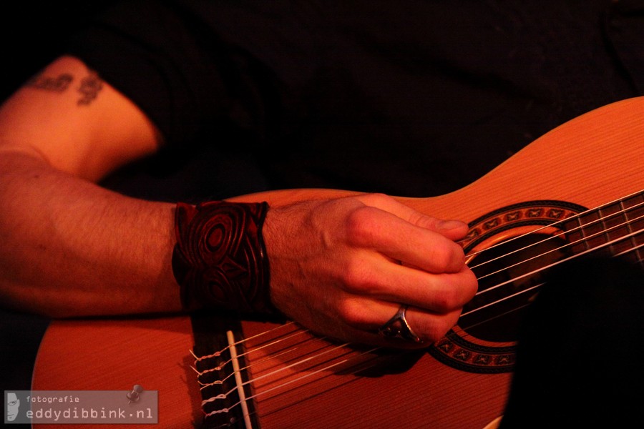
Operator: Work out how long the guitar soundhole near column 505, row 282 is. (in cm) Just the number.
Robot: 12.3
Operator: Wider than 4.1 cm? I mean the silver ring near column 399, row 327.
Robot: Nope.
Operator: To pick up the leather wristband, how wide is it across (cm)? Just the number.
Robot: 6.1
